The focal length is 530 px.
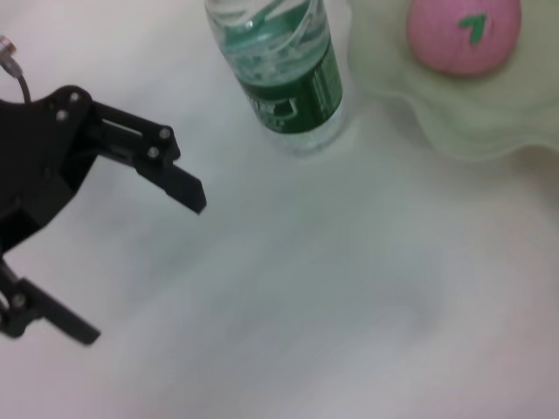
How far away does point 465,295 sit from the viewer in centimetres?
29.7

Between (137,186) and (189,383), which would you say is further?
(137,186)

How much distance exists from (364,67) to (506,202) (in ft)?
0.37

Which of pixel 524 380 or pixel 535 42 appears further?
pixel 535 42

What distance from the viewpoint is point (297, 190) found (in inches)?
13.63

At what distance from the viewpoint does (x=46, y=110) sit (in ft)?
0.71

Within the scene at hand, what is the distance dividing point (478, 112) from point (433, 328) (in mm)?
138

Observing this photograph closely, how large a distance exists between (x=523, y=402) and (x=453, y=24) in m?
0.21

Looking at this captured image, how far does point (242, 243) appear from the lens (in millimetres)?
341

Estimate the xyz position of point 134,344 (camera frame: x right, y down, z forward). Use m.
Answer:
(-0.095, 0.084, 0.334)

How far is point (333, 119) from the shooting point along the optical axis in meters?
0.33

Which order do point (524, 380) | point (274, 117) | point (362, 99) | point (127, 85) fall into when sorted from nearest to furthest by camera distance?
1. point (524, 380)
2. point (274, 117)
3. point (362, 99)
4. point (127, 85)

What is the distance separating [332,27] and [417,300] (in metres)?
0.21

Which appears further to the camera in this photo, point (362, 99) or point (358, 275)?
point (362, 99)

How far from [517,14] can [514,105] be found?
0.175 feet

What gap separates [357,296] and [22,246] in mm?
243

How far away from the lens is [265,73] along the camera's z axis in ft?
0.90

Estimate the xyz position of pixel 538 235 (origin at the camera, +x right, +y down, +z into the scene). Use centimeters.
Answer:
(14.2, 1.4, 30.0)

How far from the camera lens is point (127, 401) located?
0.32 metres

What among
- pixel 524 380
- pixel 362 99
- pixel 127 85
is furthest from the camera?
pixel 127 85

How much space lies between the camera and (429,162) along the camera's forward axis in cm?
33.2

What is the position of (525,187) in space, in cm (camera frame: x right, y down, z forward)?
(14.0, -1.4, 31.2)

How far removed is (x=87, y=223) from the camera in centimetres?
37.6
